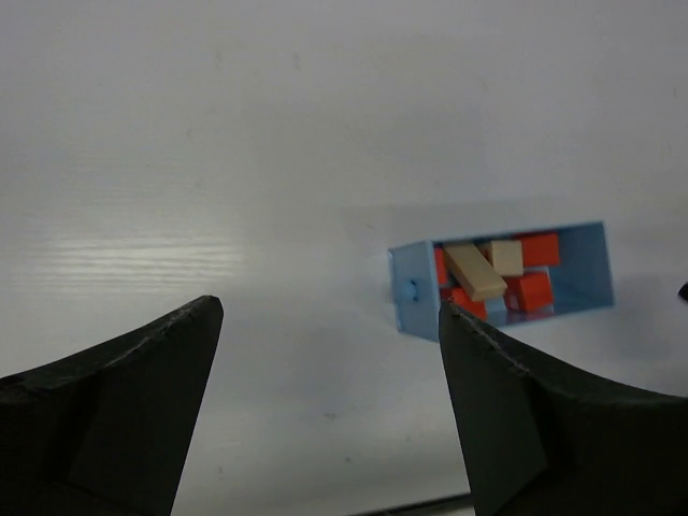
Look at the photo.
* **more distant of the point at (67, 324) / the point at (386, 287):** The point at (386, 287)
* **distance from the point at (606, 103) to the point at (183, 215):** 44.0 cm
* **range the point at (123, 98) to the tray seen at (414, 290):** 26.1 cm
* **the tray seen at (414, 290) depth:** 32.6 cm
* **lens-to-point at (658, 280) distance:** 44.9 cm
